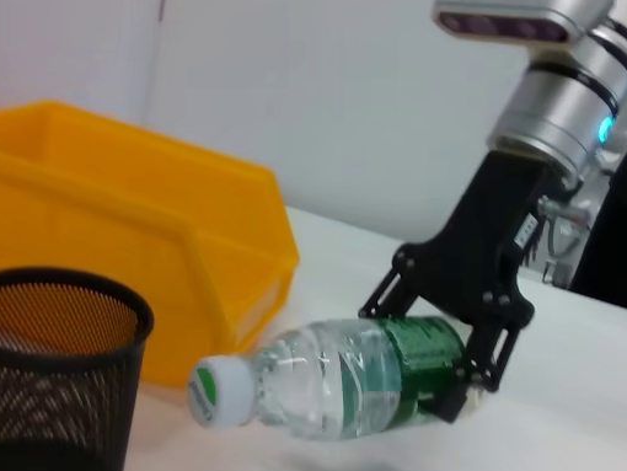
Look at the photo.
If you measured from the camera, would the green label near (422, 372) or the surface at (178, 175) be closer? Answer: The green label near (422, 372), it seems.
If you measured from the camera, would the surface at (251, 155) or the surface at (188, 294) be closer? Answer: The surface at (188, 294), it seems.
If you measured from the camera, would the surface at (262, 461) or the surface at (204, 373) be closer? Answer: The surface at (204, 373), it seems.
If you measured from the camera, would the surface at (229, 233) or the surface at (219, 419) be closer? Answer: The surface at (219, 419), it seems.
Quick check: how far is the surface at (204, 373) from the green label near (422, 372), in inches? Answer: roughly 4.4 inches
Between the surface at (219, 419) and the surface at (188, 294), how far is it, in inches? Answer: It's about 5.2 inches.
Tell me how far it is between the surface at (178, 175) and the surface at (251, 155). Measure in inches. Answer: That's roughly 12.6 inches.
